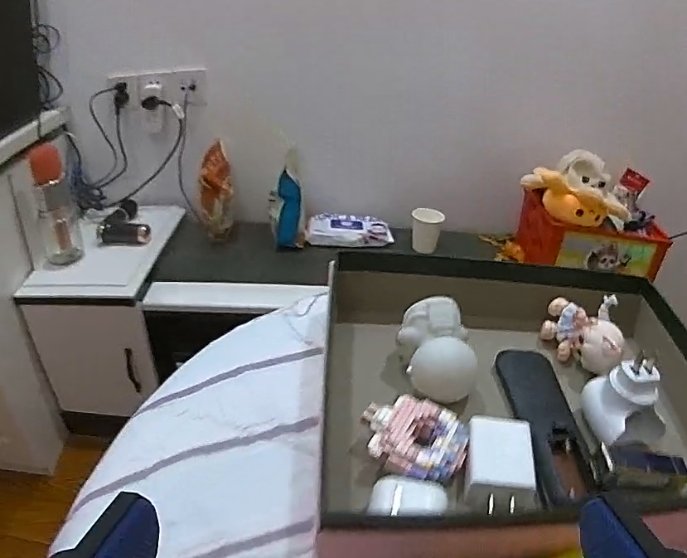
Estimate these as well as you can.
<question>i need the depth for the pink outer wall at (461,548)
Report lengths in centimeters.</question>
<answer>I'd say 21.5 cm.</answer>
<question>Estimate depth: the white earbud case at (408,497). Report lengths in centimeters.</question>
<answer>Close to 25.0 cm.</answer>
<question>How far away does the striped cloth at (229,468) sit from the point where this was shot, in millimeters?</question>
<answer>I'd estimate 284 mm.</answer>
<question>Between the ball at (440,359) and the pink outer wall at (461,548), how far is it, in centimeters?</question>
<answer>Looks like 13.2 cm.</answer>
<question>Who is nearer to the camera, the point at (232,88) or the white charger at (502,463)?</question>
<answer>The white charger at (502,463) is closer to the camera.</answer>
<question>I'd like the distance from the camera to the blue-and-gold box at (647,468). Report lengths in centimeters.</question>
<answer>25.8 cm or so.</answer>
